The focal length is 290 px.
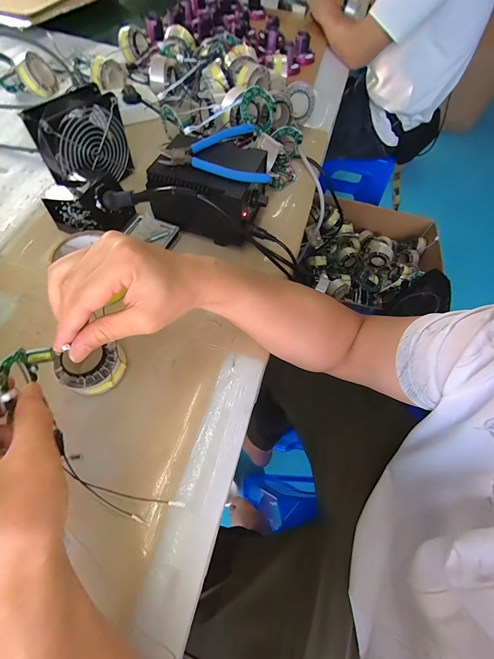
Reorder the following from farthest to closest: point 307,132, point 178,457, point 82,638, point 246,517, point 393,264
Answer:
point 393,264 → point 246,517 → point 307,132 → point 178,457 → point 82,638

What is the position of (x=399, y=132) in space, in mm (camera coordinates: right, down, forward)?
(505, -654, 952)

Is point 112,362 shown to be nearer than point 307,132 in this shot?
Yes

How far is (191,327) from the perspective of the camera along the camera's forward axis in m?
0.359

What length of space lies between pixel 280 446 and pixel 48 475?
946 millimetres

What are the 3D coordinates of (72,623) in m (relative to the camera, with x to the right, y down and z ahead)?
(-0.104, 0.175, 0.171)

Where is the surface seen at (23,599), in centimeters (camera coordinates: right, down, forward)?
(-12.3, 14.9, 15.8)

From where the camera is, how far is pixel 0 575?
15.6cm

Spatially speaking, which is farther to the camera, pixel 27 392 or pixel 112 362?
pixel 112 362

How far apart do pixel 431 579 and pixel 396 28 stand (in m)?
1.197

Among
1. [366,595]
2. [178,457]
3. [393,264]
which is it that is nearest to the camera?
[178,457]

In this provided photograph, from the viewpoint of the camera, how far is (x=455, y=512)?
0.275 meters

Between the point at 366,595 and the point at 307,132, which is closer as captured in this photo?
the point at 366,595

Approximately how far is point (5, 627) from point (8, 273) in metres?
0.377

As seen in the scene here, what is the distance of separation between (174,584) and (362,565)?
25.2cm

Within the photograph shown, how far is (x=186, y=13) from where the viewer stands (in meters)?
0.759

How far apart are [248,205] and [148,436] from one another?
13.01 inches

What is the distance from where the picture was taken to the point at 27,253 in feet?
1.300

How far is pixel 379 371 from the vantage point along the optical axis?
0.342 metres

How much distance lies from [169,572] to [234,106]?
625 millimetres

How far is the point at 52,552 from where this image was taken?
0.554ft

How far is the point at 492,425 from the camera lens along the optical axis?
0.237 m

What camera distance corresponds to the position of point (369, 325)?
0.367 metres
